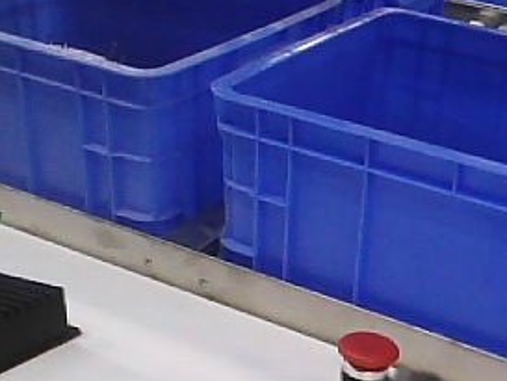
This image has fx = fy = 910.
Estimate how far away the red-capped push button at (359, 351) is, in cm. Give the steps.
Actual size ≈ 3.7 cm
Edges: (338, 351), (398, 351)
Size in pixels = 398 - 338 = 60 px
Distance from the camera = focal length * actual size / size in pixels = 910 * 3.7 / 60 = 56.1 cm
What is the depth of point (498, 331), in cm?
66.4
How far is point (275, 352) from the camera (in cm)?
69.3
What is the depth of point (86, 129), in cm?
76.4
